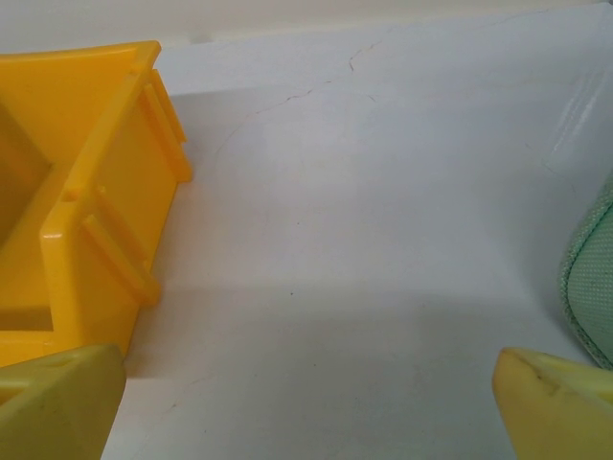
how far is it the spot at (600, 315) to the spot at (380, 379)
(Unit: millimeters) 87mm.
Estimate, in the real 3D scene, the distance from the spot at (99, 425) to the spot at (484, 406). (Unit: millimeters) 135mm.
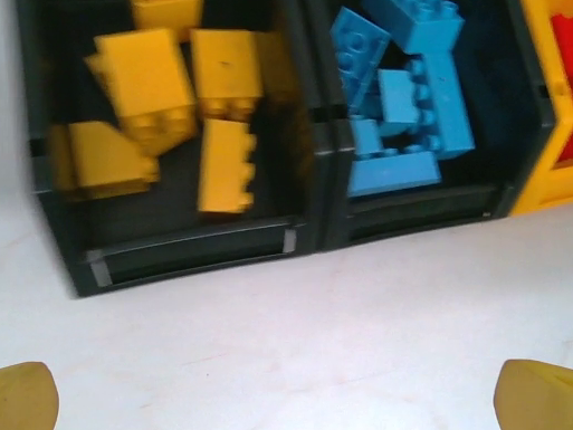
how far is it the spot at (277, 19) to the spot at (230, 72)
(Unit: millimeters) 41mm.
Estimate, in the real 3D scene, the distance from the spot at (559, 311) to the spot at (343, 27). (Unit: millimeters) 232mm.
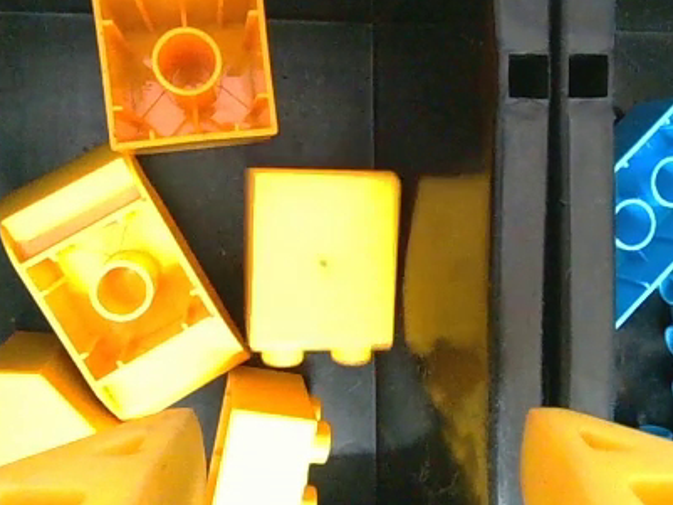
how far is it the spot at (78, 24) to the spot at (183, 502)
(Unit: millimeters) 120mm.
Estimate, in the real 3D scene, the distance from the spot at (5, 484) to the spot at (348, 197). (Unit: millimeters) 90mm.
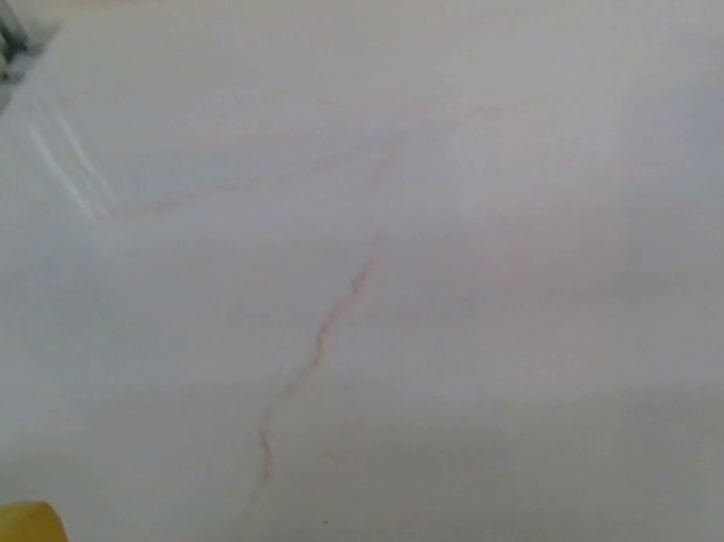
how far is it the spot at (182, 309) to the spot at (62, 33)
(Unit: millimeters) 259mm.
Estimate, in the real 3D scene, the distance from the spot at (575, 188) to the spot at (707, 487). (Unit: millimeters) 119mm.
